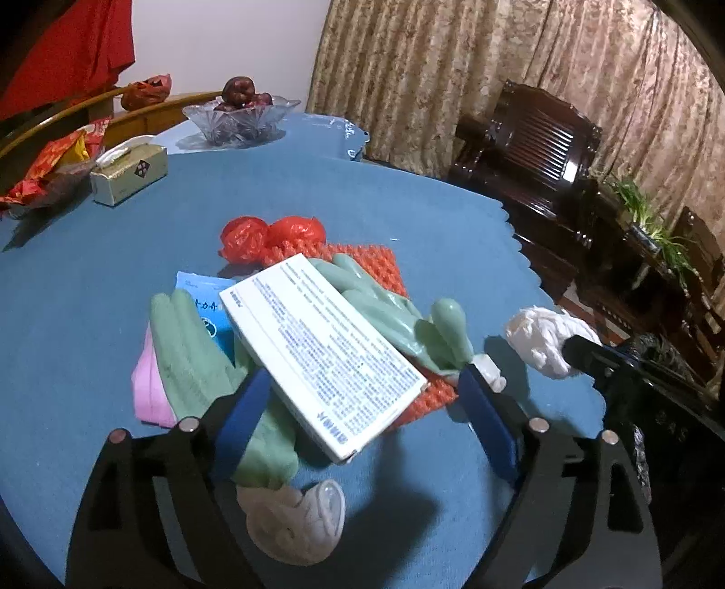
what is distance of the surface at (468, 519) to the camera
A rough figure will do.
Somewhere near 5 in.

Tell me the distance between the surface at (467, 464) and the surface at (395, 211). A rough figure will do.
That's roughly 12 in.

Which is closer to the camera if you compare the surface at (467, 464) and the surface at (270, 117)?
The surface at (467, 464) is closer.

